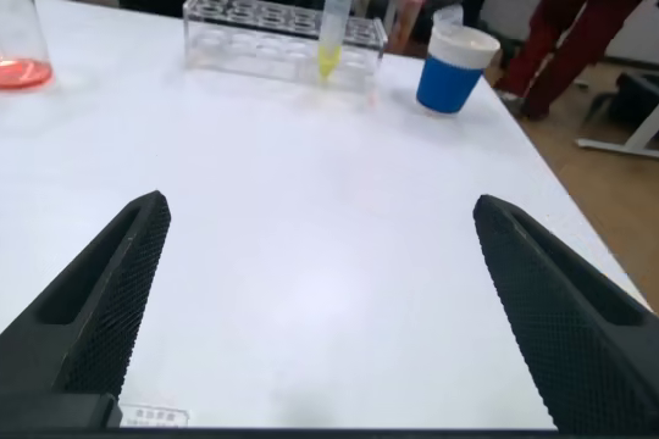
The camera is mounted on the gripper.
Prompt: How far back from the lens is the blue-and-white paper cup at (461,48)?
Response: 43.1 cm

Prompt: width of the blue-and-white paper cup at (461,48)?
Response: 6.4 cm

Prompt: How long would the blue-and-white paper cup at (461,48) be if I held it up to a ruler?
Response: 10.0 cm

